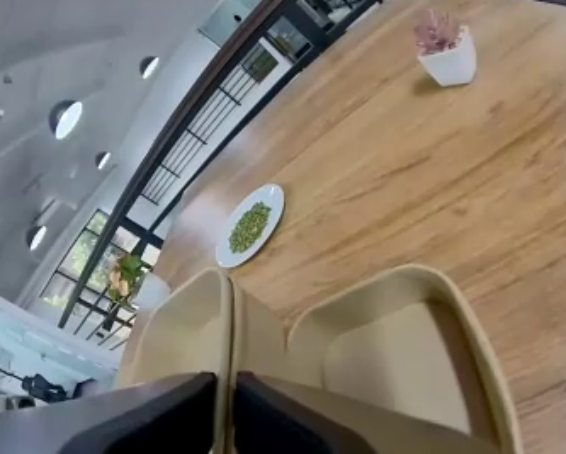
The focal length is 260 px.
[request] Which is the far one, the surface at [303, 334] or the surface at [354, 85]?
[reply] the surface at [354, 85]
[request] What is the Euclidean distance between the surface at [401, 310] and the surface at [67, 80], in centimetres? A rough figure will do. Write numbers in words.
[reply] five hundred fifty-nine centimetres
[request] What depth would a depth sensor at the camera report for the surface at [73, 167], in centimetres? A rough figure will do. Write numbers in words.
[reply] four hundred sixty-nine centimetres
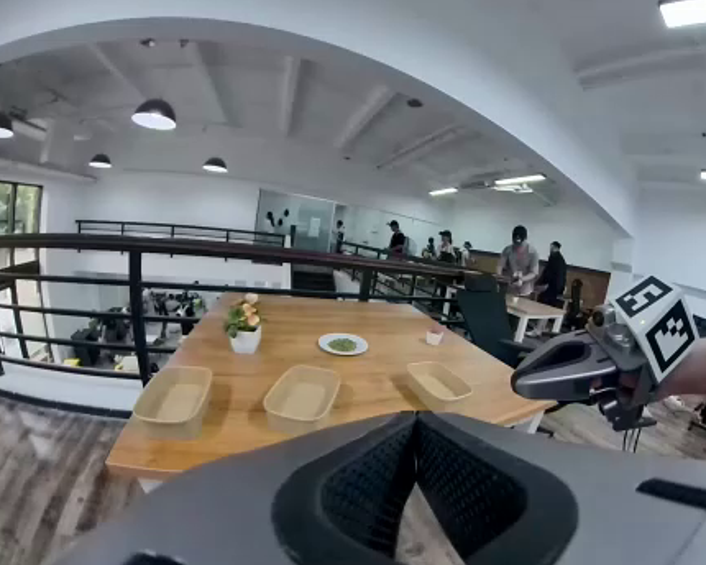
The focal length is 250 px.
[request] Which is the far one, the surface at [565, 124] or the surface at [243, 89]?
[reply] the surface at [243, 89]
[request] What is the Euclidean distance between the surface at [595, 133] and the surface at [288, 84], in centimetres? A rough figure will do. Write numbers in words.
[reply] four hundred fifty-eight centimetres
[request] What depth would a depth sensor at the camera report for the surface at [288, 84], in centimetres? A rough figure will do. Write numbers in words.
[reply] three hundred forty-eight centimetres
